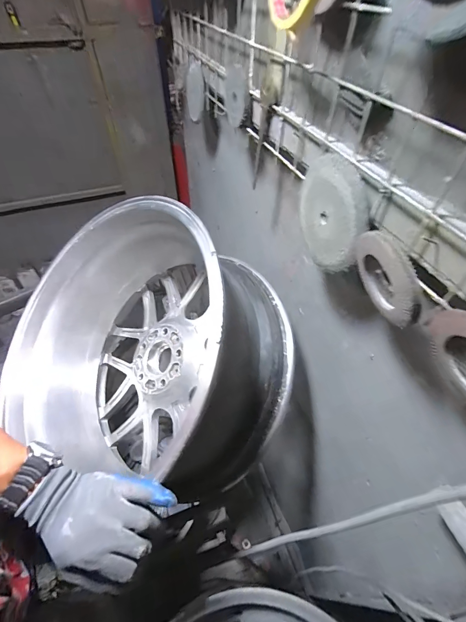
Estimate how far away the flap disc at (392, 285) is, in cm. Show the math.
Endpoints: (365, 232), (411, 324)
Real size: about 9.8 cm
Apparent size = sqrt((411 - 365)^2 + (324 - 232)^2) = 103 px
Focal length: about 300 px
Distance = focal length * real size / apparent size = 300 * 9.8 / 103 = 28.5 cm
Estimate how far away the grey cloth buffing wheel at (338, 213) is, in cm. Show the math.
Endpoints: (332, 153), (332, 272)
Real size: about 14.0 cm
Apparent size = 272 - 153 = 119 px
Distance = focal length * real size / apparent size = 300 * 14.0 / 119 = 35.3 cm
